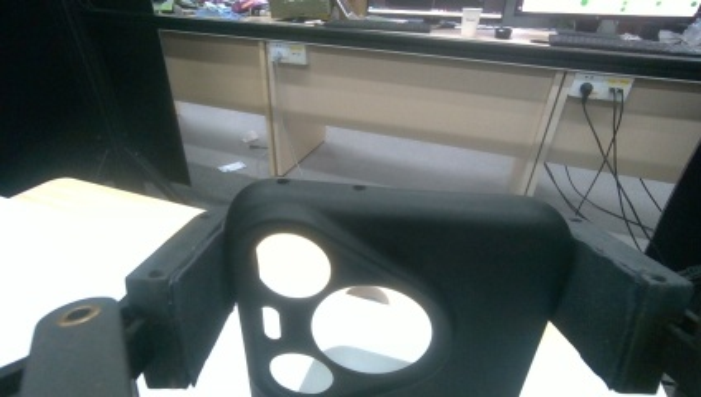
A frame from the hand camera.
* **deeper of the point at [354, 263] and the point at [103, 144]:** the point at [103, 144]
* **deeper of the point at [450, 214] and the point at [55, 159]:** the point at [55, 159]
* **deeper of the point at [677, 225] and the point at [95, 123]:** the point at [95, 123]
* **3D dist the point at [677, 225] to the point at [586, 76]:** 0.54 m
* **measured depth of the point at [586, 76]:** 1.21 m
